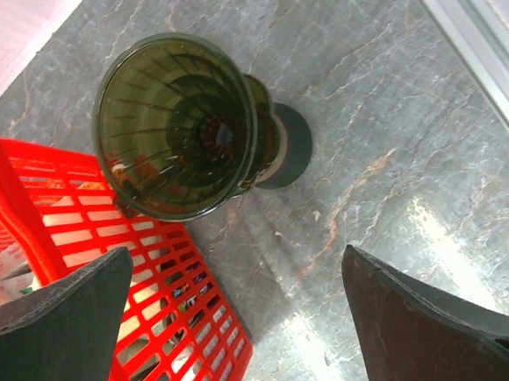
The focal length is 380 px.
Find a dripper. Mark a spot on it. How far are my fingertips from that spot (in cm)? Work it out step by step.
Where the fingertips would meet: pixel (235, 255), depth ~ 14.9 cm
Dripper: pixel (177, 123), depth ~ 26.8 cm
Forward = object depth - fingertip depth = 26.8 - 14.9 = 11.9 cm
Right of the fingertips ~ -4.3 cm
Down from the fingertips ~ -8.0 cm
Straight-line distance = sqrt(forward**2 + right**2 + down**2) = sqrt(11.9**2 + (-4.3)**2 + (-8.0)**2) = 15.0 cm
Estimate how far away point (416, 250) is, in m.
0.369
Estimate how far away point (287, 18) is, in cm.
38.6
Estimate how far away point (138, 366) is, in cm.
26.3
